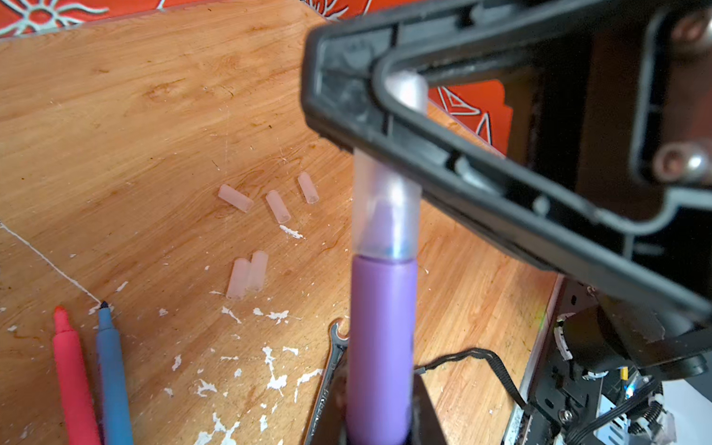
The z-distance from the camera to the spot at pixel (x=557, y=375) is 352 mm.
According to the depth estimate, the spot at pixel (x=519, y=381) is 343 mm from the camera.
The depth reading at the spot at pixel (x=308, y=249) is 362 mm.
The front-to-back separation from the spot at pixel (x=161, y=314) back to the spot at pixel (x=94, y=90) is 106 mm.
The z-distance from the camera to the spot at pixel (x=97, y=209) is 327 mm.
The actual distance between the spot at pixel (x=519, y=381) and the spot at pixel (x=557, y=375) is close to 49 mm.
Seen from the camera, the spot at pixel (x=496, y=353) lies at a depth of 354 mm.
